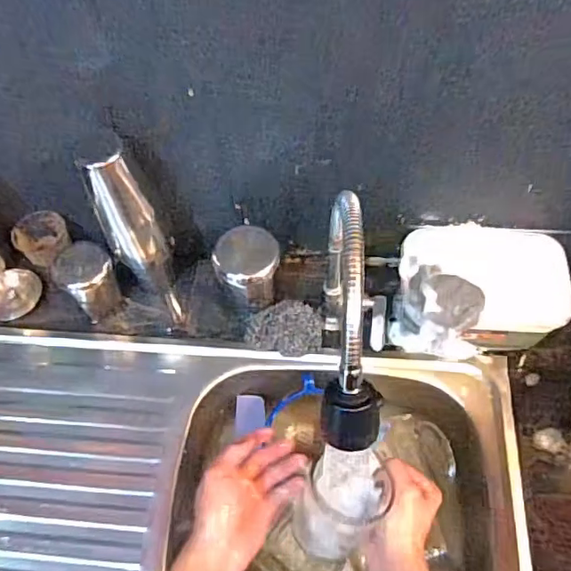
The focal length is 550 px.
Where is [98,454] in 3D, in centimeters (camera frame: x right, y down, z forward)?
(-24.3, 22.0, 68.6)

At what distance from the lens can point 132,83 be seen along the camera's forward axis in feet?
1.934

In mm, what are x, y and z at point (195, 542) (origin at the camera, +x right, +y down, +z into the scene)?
(-78, 223, 453)

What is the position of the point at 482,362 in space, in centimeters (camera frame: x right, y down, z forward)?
(25.0, 10.1, 69.9)

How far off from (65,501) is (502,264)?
606mm

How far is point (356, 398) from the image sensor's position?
17.21 inches

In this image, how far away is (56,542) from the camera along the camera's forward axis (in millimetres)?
600

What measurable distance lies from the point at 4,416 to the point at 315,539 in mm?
462

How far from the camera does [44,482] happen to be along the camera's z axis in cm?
64.1

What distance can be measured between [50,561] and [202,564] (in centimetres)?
25.9

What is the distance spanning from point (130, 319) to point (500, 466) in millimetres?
538

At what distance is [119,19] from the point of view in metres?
0.548

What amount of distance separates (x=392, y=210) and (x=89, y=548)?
1.806 ft

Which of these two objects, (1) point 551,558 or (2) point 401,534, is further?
(1) point 551,558

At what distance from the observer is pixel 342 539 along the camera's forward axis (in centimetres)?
48.5

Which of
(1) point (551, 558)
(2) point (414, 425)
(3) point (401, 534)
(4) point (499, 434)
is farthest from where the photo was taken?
(2) point (414, 425)

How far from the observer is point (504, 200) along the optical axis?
27.34 inches

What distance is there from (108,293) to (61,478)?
254mm

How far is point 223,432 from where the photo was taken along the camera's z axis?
734 mm

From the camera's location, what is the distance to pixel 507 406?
26.36 inches

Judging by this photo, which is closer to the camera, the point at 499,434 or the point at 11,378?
the point at 499,434

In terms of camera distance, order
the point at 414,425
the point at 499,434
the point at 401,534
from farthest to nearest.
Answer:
1. the point at 414,425
2. the point at 499,434
3. the point at 401,534

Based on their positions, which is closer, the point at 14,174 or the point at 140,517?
the point at 140,517
